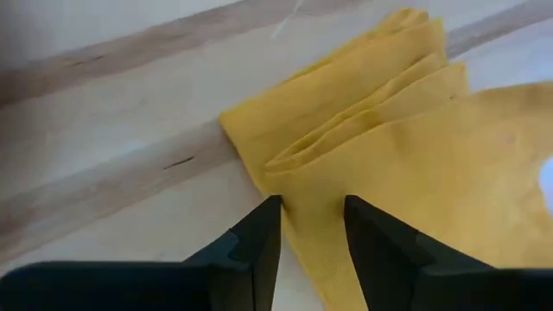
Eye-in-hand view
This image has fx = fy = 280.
How far are the fingers' ends from the yellow napkin at pixel (373, 129)?
Answer: 1.8 inches.
